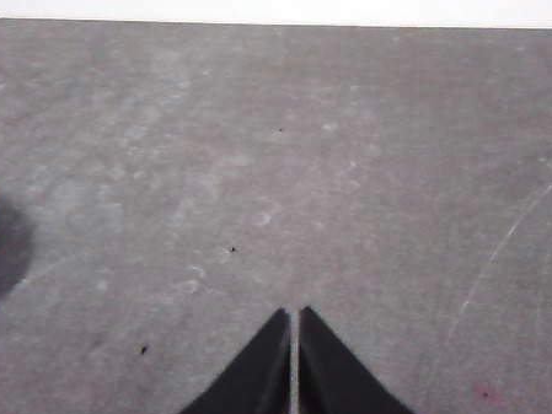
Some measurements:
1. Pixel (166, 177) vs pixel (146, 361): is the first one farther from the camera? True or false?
True
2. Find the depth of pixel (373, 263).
Approximately 0.319 m
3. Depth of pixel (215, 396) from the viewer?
Approximately 0.085 m
